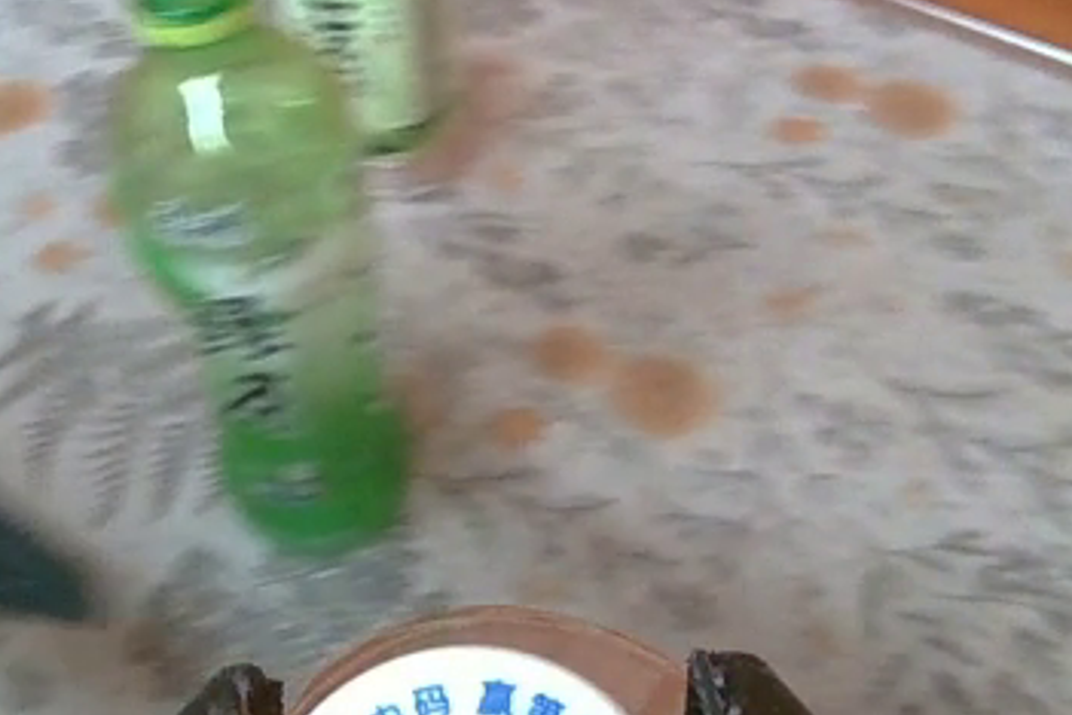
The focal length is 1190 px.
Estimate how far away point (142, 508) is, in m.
0.428
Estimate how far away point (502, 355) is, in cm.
46.2
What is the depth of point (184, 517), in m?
0.425
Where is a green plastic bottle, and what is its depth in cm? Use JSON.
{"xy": [251, 282], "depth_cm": 30.0}
